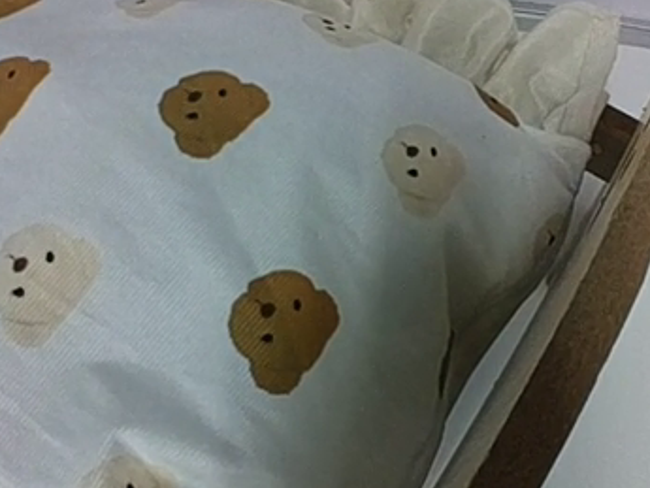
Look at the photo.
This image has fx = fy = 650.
depth from camera for the surface at (603, 281)
A: 40.6cm
B: 22.6cm
C: 12.6cm
D: 72.9cm
-> C
Find the depth of the surface at (294, 191).
A: 71.7cm
B: 39.6cm
C: 21.8cm
D: 12.1cm
-> C
Tell me how far into the scene the surface at (434, 170) sits, measured from the camera.
A: 5.1cm
B: 11.1cm
C: 24.0cm
-> C
Tell me how far into the scene the surface at (85, 389) sits, measured from the camera.
A: 3.9cm
B: 18.2cm
C: 8.4cm
-> B
In this picture, how far from the camera is the surface at (217, 347)?
A: 36.1cm
B: 19.4cm
C: 67.3cm
D: 125.2cm
-> B
Need depth of the surface at (323, 204) from the camera.
A: 2.2cm
B: 4.8cm
C: 10.3cm
D: 22.0cm
-> D
